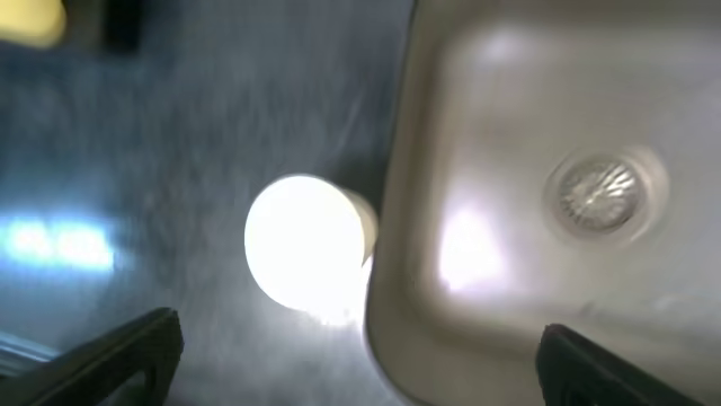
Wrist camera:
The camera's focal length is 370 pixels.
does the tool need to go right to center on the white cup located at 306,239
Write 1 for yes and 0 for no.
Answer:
0
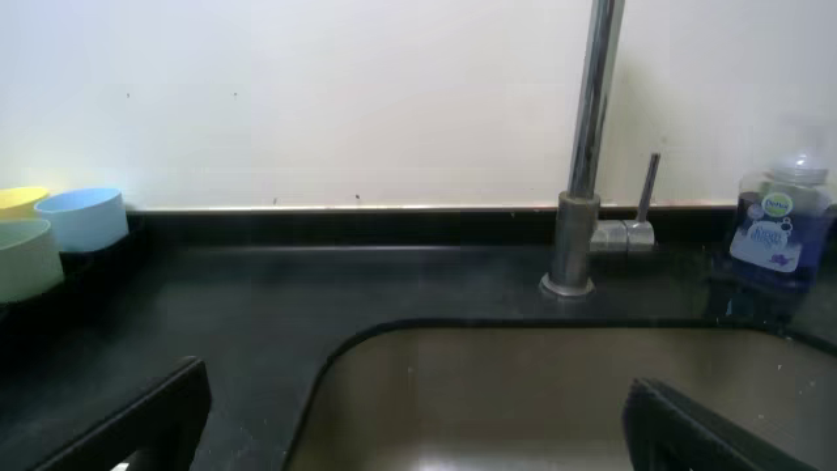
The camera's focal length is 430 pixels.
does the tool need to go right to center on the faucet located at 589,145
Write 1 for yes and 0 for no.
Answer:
1
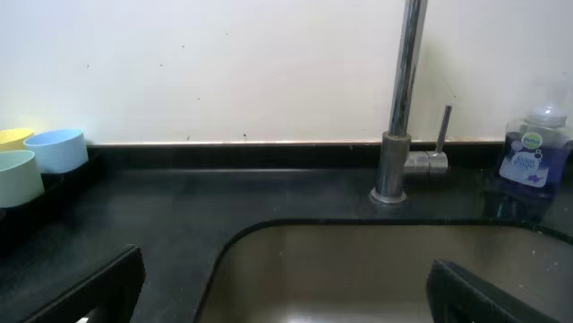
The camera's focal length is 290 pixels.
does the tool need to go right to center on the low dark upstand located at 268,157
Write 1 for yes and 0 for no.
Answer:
0
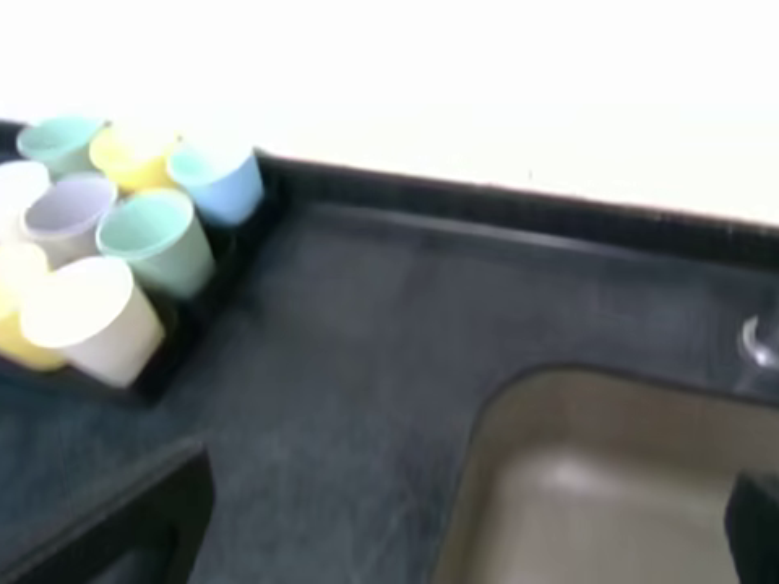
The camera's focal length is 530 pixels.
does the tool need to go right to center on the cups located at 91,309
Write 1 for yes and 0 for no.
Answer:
0
